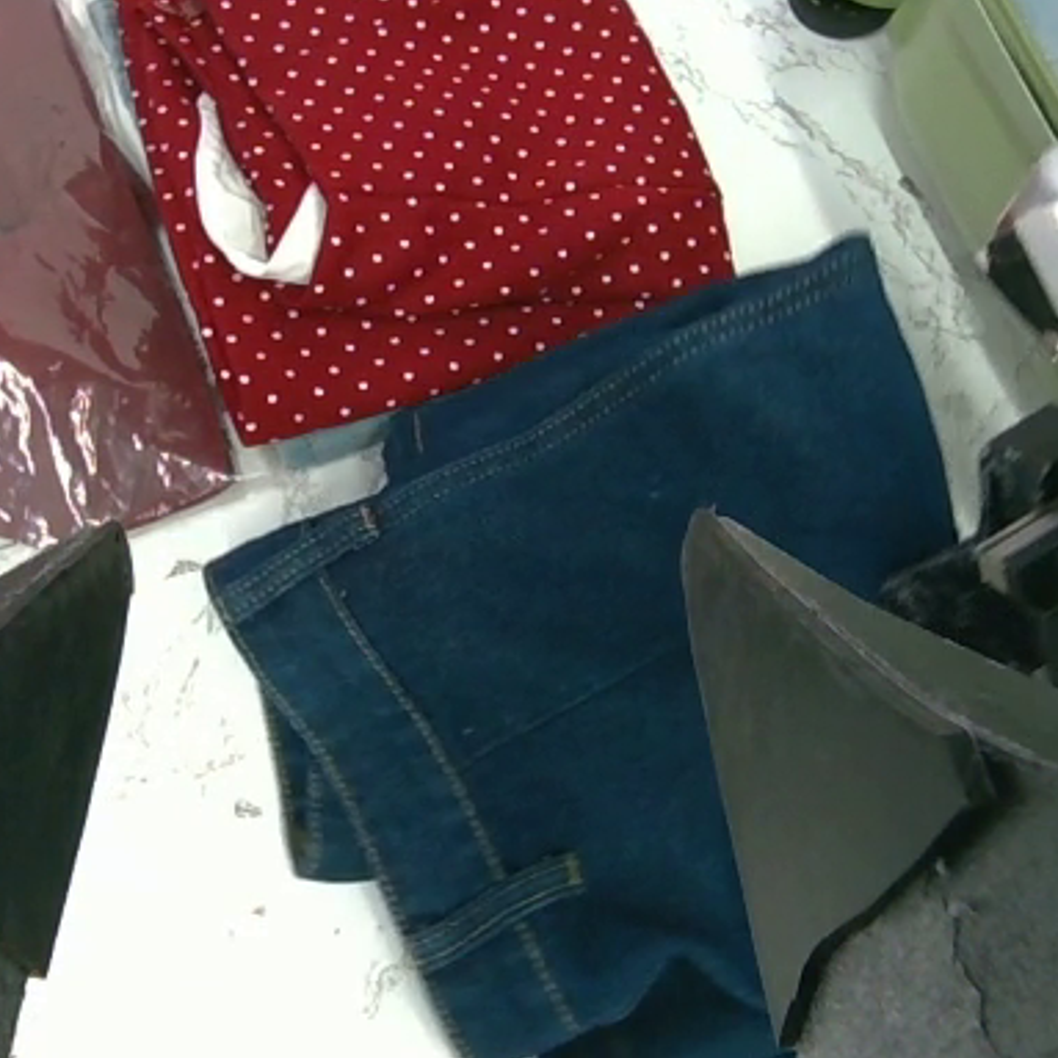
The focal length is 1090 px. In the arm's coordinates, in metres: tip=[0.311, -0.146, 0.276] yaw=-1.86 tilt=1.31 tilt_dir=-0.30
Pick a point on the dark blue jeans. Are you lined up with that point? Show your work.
Dark blue jeans: at (465, 642)
Spot straight below the gripper: (400, 757)
Error right in the picture ≈ 0.022 m
Error up in the picture ≈ 0.036 m
Picture right, in the arm's axes = (cos(yaw), sin(yaw)) = (cos(-1.86), sin(-1.86)) = (-0.285, -0.958)
Picture up, in the arm's axes = (-sin(yaw), cos(yaw)) = (0.958, -0.285)
Move = error right × picture right + error up × picture up = 0.022 × (-0.285, -0.958) + 0.036 × (0.958, -0.285) = (0.028, -0.031) m
Target = tip + move = (0.311, -0.146) + (0.028, -0.031) = (0.339, -0.177) m
Length of the move = √(0.028² + (-0.031)²) = 0.042 m
Lined up (within 0.02 m)? 0.042 ≥ 0.02, so no
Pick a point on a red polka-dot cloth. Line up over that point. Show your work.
Red polka-dot cloth: at (421, 48)
Spot straight below the gripper: (400, 757)
Error right in the picture ≈ 0.008 m
Error up in the picture ≈ 0.274 m
Picture right, in the arm's axes = (cos(yaw), sin(yaw)) = (cos(-1.86), sin(-1.86)) = (-0.285, -0.958)
Picture up, in the arm's axes = (-sin(yaw), cos(yaw)) = (0.958, -0.285)
Move = error right × picture right + error up × picture up = 0.008 × (-0.285, -0.958) + 0.274 × (0.958, -0.285) = (0.260, -0.086) m
Target = tip + move = (0.311, -0.146) + (0.260, -0.086) = (0.571, -0.232) m
Length of the move = √(0.260² + (-0.086)²) = 0.274 m
Lined up already (within 0.02 m)? 0.274 ≥ 0.02, so no
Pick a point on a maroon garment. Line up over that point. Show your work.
Maroon garment: at (34, 393)
Spot straight below the gripper: (400, 757)
Error right in the picture ≈ -0.138 m
Error up in the picture ≈ 0.132 m
Picture right, in the arm's axes = (cos(yaw), sin(yaw)) = (cos(-1.86), sin(-1.86)) = (-0.285, -0.958)
Picture up, in the arm's axes = (-sin(yaw), cos(yaw)) = (0.958, -0.285)
Move = error right × picture right + error up × picture up = -0.138 × (-0.285, -0.958) + 0.132 × (0.958, -0.285) = (0.166, 0.095) m
Target = tip + move = (0.311, -0.146) + (0.166, 0.095) = (0.477, -0.051) m
Length of the move = √(0.166² + 0.095²) = 0.191 m
Lined up already (within 0.02 m)? 0.191 ≥ 0.02, so no
